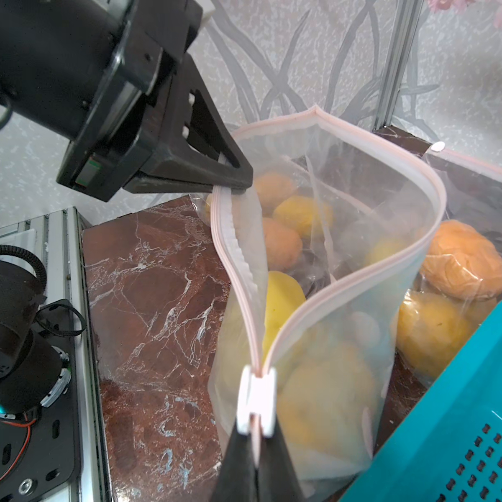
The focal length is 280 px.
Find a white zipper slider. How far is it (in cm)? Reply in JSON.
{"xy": [259, 389], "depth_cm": 9.2}
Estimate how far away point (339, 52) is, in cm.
58.1
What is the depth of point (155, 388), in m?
0.290
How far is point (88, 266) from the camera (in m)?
0.414
